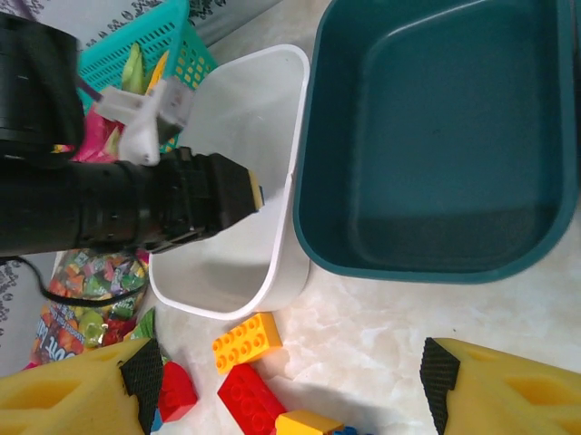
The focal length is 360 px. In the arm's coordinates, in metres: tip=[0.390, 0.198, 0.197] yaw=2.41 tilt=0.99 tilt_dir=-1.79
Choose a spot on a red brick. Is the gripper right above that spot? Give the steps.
Red brick: pixel (255, 397)
Where the gripper would land: (460, 353)
Offset right in the picture ≈ -0.157 m
Offset up in the picture ≈ -0.031 m
Picture right, in the arm's axes = (cos(yaw), sin(yaw)) = (cos(2.41), sin(2.41)) = (-0.744, 0.668)
Picture up, in the arm's axes = (-sin(yaw), cos(yaw)) = (-0.668, -0.744)
Move = offset right × picture right + offset up × picture up = -0.157 × (-0.744, 0.668) + (-0.031) × (-0.668, -0.744) = (0.138, -0.082) m
New position = tip + move = (0.390, 0.198) + (0.138, -0.082) = (0.528, 0.116) m
Distance to move = √(0.138² + (-0.082)²) = 0.161 m
Lined up (within 0.02 m)? 0.161 ≥ 0.02, so no
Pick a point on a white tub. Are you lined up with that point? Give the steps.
White tub: pixel (273, 101)
Where the gripper would land: (460, 353)
Offset right in the picture ≈ -0.143 m
Offset up in the picture ≈ 0.259 m
Picture right, in the arm's axes = (cos(yaw), sin(yaw)) = (cos(2.41), sin(2.41)) = (-0.744, 0.668)
Picture up, in the arm's axes = (-sin(yaw), cos(yaw)) = (-0.668, -0.744)
Move = offset right × picture right + offset up × picture up = -0.143 × (-0.744, 0.668) + 0.259 × (-0.668, -0.744) = (-0.067, -0.288) m
New position = tip + move = (0.390, 0.198) + (-0.067, -0.288) = (0.323, -0.090) m
Distance to move = √((-0.067)² + (-0.288)²) = 0.296 m
Lined up (within 0.02 m)? 0.296 ≥ 0.02, so no
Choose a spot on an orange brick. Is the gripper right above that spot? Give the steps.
Orange brick: pixel (247, 341)
Where the gripper would land: (460, 353)
Offset right in the picture ≈ -0.170 m
Offset up in the picture ≈ 0.013 m
Picture right, in the arm's axes = (cos(yaw), sin(yaw)) = (cos(2.41), sin(2.41)) = (-0.744, 0.668)
Picture up, in the arm's axes = (-sin(yaw), cos(yaw)) = (-0.668, -0.744)
Move = offset right × picture right + offset up × picture up = -0.170 × (-0.744, 0.668) + 0.013 × (-0.668, -0.744) = (0.118, -0.123) m
New position = tip + move = (0.390, 0.198) + (0.118, -0.123) = (0.508, 0.075) m
Distance to move = √(0.118² + (-0.123)²) = 0.170 m
Lined up (within 0.02 m)? 0.170 ≥ 0.02, so no
